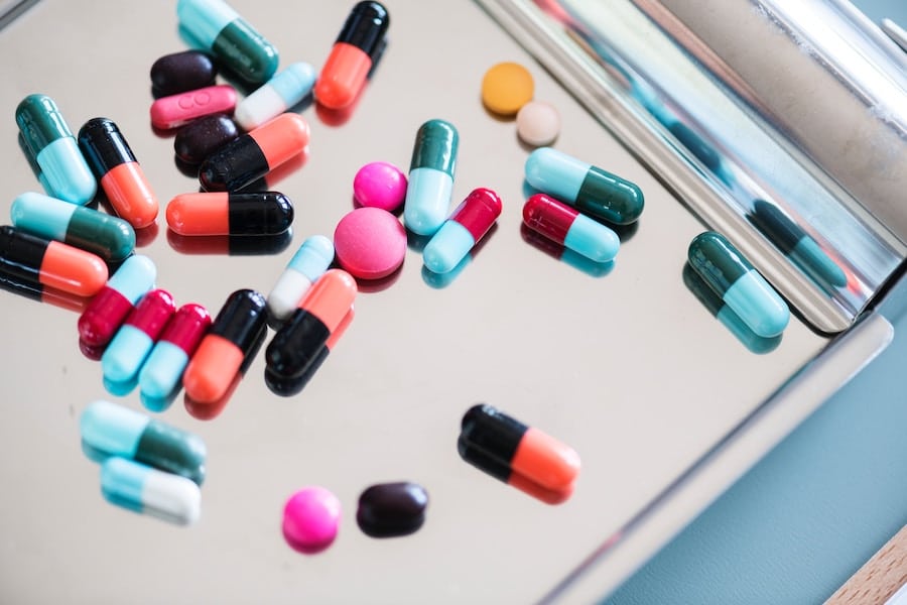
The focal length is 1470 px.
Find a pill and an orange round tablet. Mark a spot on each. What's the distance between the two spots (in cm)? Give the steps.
Pill: pixel (230, 214), depth ≈ 22.4 cm
Orange round tablet: pixel (507, 88), depth ≈ 23.9 cm
Gap across the image ≈ 4.8 cm
Depth gap = 23.9 − 22.4 = 1.5 cm
Total distance = √(gap across the image² + depth gap²) = √(4.8² + 1.5²) = 5.0 cm
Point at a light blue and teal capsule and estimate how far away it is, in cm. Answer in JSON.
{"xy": [142, 440], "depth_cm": 20.9}
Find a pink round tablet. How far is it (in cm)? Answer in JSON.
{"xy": [370, 243], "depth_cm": 22.3}
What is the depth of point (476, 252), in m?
0.230
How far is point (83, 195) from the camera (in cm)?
22.6
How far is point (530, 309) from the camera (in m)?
0.226
